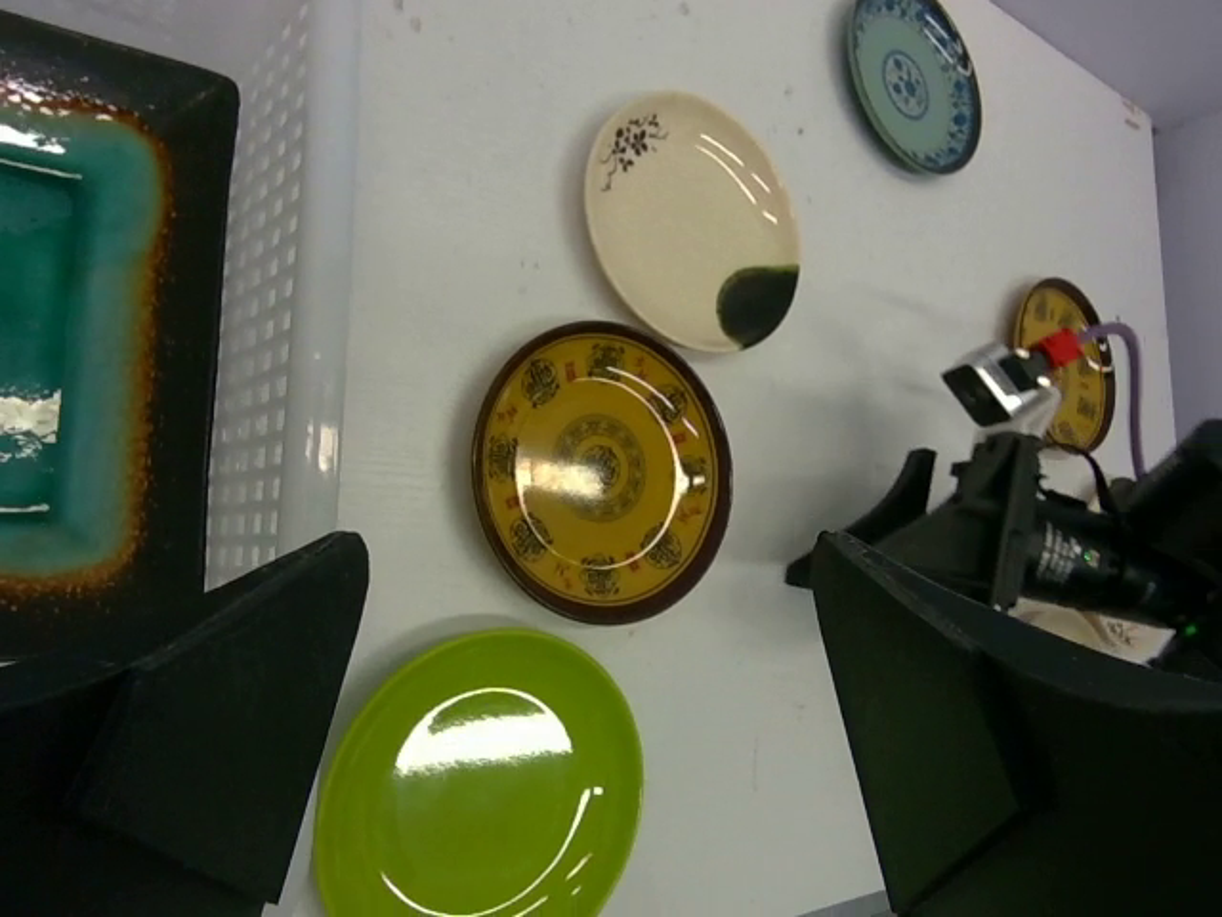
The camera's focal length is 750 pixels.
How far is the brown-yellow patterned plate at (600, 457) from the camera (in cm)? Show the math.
Physical span ≈ 14.7 cm
Edges: (602, 323), (602, 623)
Span in pixels = 623 - 323 = 300 px
Distance from the camera = focal length * physical span / span in pixels = 750 * 14.7 / 300 = 36.8 cm
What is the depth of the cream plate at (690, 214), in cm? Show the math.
Physical span ≈ 14.6 cm
Edges: (631, 103), (751, 344)
Span in pixels = sqrt((751 - 631)^2 + (344 - 103)^2) = 269 px
Distance from the camera = focal length * physical span / span in pixels = 750 * 14.6 / 269 = 40.7 cm
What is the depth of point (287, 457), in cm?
21.0
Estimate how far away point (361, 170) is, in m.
0.33
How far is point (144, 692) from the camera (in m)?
0.08
